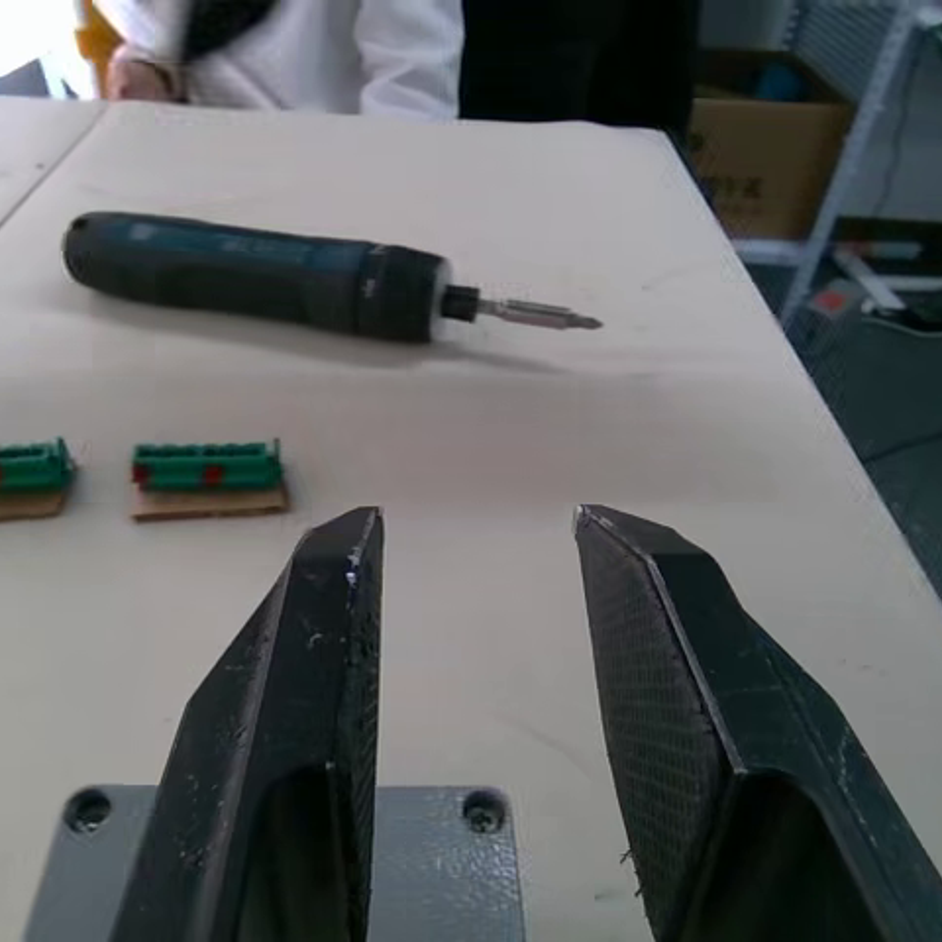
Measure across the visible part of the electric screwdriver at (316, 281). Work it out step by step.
Actual size ≈ 24.0 cm
Endpoints: (63, 245), (599, 322)
Size in pixels = √((599 - 63)² + (322 - 245)²) = 542 px
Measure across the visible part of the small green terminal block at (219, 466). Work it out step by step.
Actual size ≈ 4.8 cm
Endpoints: (132, 469), (279, 464)
Size in pixels = √((279 - 132)² + (469 - 464)²) = 147 px
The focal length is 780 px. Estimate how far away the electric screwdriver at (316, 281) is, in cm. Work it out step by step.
Distance = focal length × actual size / size in pixels = 780 × 24.0 / 542 = 34.5 cm
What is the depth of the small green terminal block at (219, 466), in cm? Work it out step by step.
Distance = focal length × actual size / size in pixels = 780 × 4.8 / 147 = 25.5 cm
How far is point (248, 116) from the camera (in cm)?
55.8
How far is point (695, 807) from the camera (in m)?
0.062
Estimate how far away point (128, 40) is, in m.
0.855
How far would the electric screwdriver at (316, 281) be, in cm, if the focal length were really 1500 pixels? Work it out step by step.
Distance = focal length × actual size / size in pixels = 1500 × 24.0 / 542 = 66.4 cm
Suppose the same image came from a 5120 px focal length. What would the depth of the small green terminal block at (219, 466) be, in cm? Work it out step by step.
Distance = focal length × actual size / size in pixels = 5120 × 4.8 / 147 = 167.2 cm
